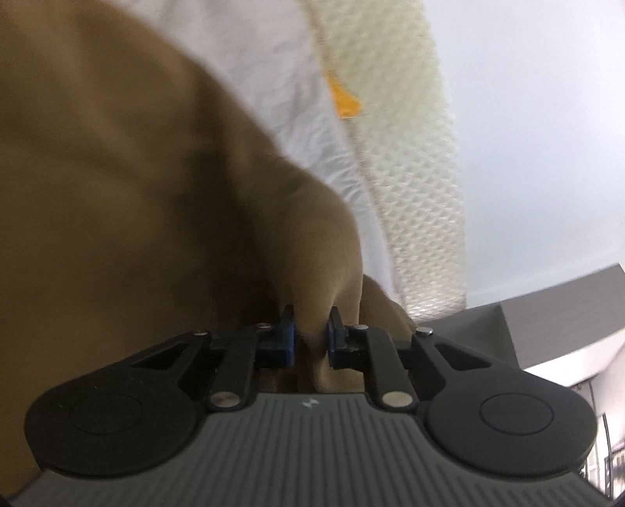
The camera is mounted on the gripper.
Could you check which is nearer to the camera, point column 236, row 397 or point column 259, row 61? Answer in a sentence.
The closer one is point column 236, row 397.
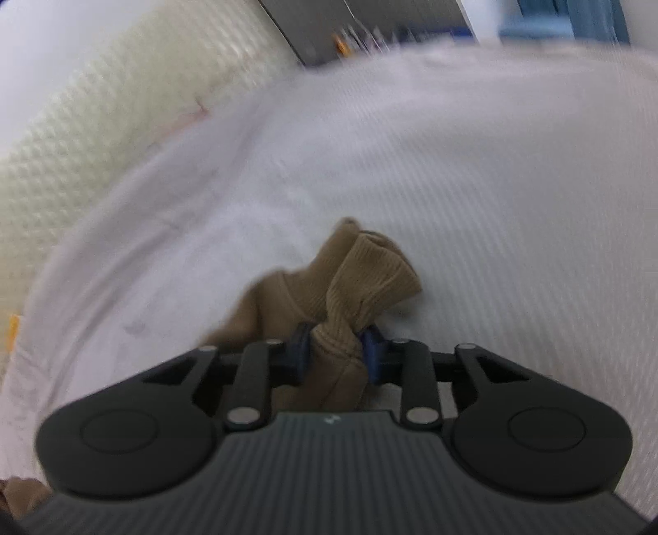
Could you check which is nearer to the camera, point column 269, row 115 or point column 560, row 143? Answer in a sentence.
The closer one is point column 560, row 143.
